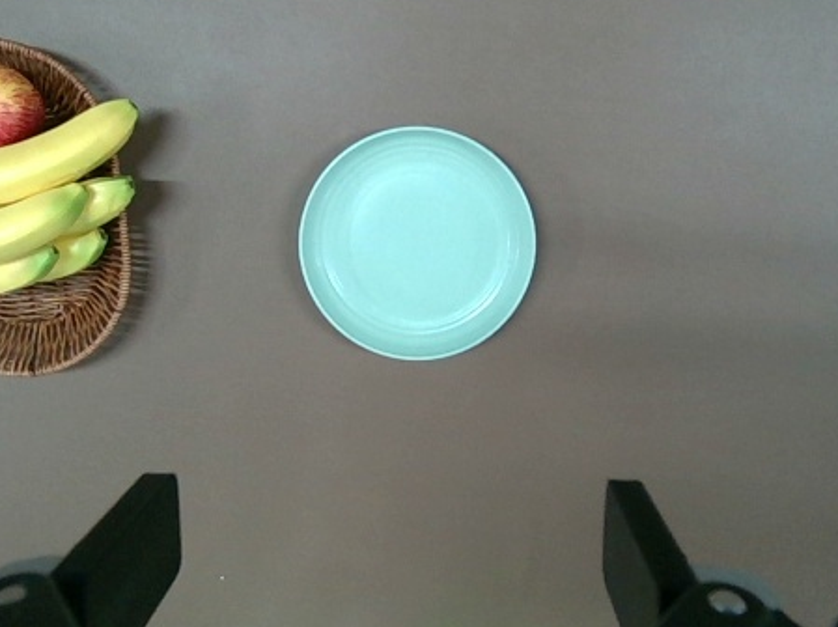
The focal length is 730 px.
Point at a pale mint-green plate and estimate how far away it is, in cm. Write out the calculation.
Location: (419, 232)
Opposite edges: (299, 243), (534, 243)
Size in pixels = 534 - 299 = 235 px
Real size: about 19.8 cm
Distance from the camera = focal length * real size / size in pixels = 730 * 19.8 / 235 = 61.5 cm
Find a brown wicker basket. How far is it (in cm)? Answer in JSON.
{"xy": [36, 329], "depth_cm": 62.8}
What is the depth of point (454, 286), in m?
0.633
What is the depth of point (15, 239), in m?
0.526
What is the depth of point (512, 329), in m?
0.645
